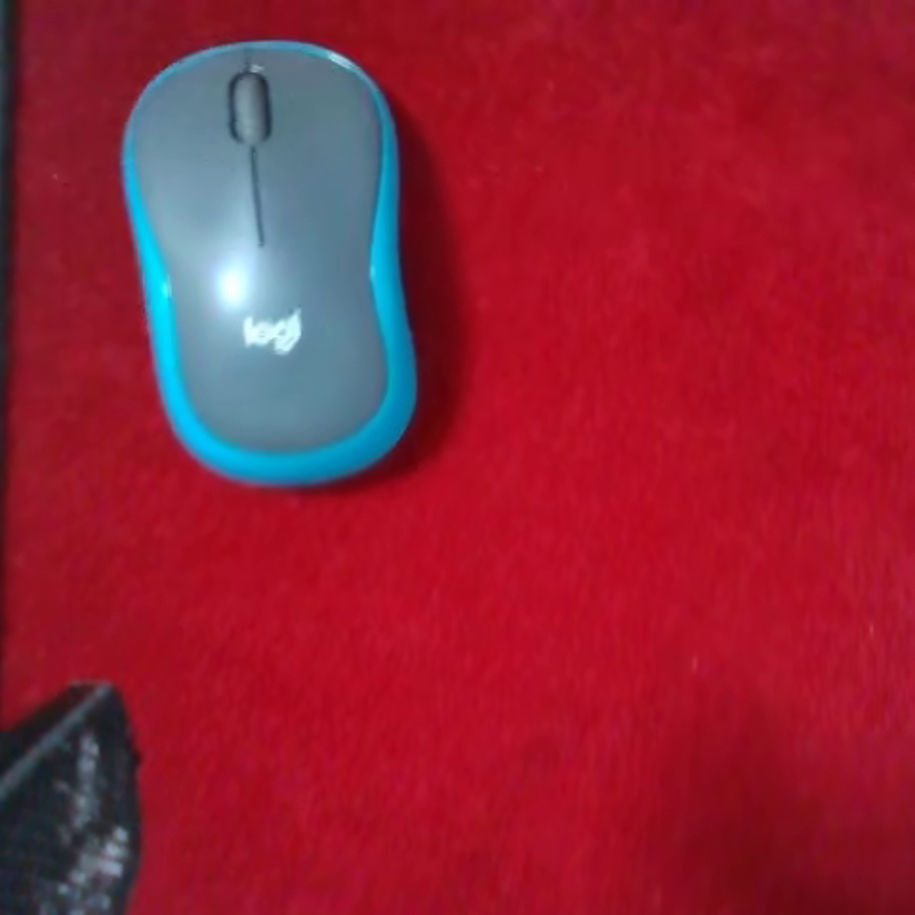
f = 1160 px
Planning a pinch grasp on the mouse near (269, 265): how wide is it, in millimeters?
Approximately 54 millimeters.
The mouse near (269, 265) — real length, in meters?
Approximately 0.094 meters.
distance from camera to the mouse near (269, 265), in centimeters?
Approximately 24.0 centimeters.
